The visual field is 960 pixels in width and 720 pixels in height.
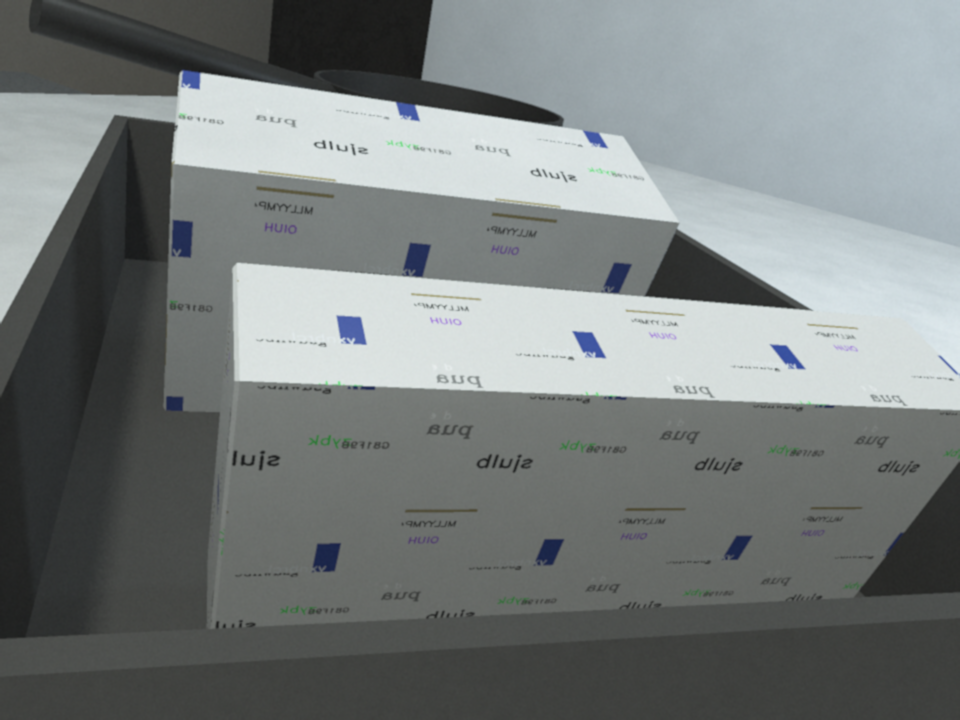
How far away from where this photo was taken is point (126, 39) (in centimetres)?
44.3

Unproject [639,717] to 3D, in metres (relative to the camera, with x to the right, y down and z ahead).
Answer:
(0.026, 0.057, 0.138)

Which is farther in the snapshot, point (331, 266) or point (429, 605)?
point (331, 266)

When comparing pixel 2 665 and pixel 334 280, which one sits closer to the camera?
pixel 2 665

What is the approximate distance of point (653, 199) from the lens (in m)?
0.311

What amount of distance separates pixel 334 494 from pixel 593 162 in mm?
193

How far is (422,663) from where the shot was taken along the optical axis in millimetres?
121

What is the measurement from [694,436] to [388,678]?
0.092 metres

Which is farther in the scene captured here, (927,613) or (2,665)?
(927,613)

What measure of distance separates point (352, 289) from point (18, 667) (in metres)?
0.096

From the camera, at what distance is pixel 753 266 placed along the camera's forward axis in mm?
707

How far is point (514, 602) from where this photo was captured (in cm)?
20.9

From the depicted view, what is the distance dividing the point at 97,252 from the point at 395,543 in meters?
0.196

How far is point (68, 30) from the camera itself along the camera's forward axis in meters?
0.427

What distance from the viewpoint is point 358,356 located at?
16.2cm

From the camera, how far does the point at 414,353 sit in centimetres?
16.7

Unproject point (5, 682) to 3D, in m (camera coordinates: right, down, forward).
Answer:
(-0.057, 0.039, 0.103)

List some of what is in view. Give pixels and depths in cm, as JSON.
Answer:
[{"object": "box", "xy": [556, 450], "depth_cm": 17.8}]
